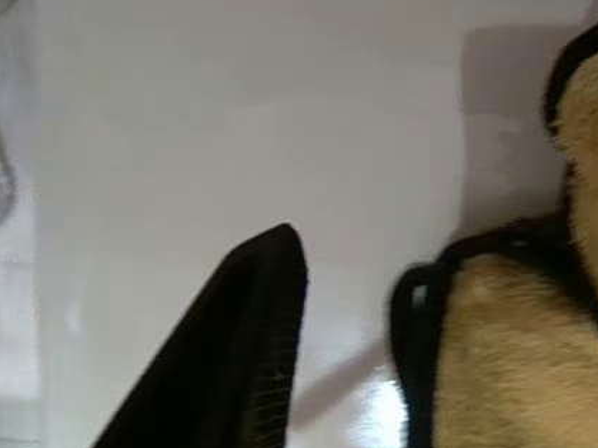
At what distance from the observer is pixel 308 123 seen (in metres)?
0.278

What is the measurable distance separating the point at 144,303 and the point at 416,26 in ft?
0.378

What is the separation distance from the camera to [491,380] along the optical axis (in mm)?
256

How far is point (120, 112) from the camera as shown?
0.961ft

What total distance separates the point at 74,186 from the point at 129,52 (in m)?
0.043

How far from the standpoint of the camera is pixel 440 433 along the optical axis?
25.6cm

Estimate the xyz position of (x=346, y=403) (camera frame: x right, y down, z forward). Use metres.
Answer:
(0.014, 0.053, 0.277)

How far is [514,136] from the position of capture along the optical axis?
0.260 m

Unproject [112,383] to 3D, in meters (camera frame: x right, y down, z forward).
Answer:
(-0.056, 0.049, 0.296)

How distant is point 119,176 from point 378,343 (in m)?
0.092

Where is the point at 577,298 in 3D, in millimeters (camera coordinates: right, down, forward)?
(74, 20, 243)

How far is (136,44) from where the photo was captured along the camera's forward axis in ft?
0.956

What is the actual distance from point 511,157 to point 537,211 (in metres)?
0.017

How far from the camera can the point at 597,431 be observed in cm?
24.8

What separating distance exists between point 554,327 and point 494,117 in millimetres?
62

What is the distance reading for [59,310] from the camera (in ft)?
0.983

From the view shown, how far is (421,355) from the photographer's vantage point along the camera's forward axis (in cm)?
26.1
